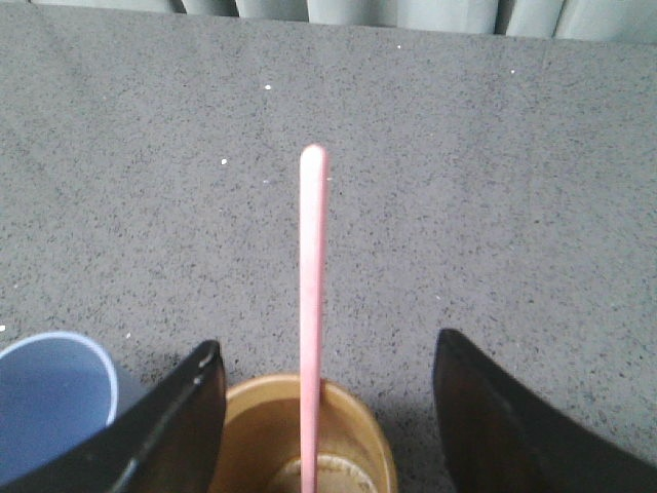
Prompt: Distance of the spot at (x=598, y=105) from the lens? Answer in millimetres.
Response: 419 mm

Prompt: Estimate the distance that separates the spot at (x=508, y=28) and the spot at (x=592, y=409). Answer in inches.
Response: 13.9 in

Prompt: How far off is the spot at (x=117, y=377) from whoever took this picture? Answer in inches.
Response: 8.9 in

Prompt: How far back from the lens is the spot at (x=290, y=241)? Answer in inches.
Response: 15.0 in

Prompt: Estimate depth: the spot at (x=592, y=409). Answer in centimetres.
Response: 29.2 cm

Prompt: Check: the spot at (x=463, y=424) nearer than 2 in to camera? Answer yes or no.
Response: No

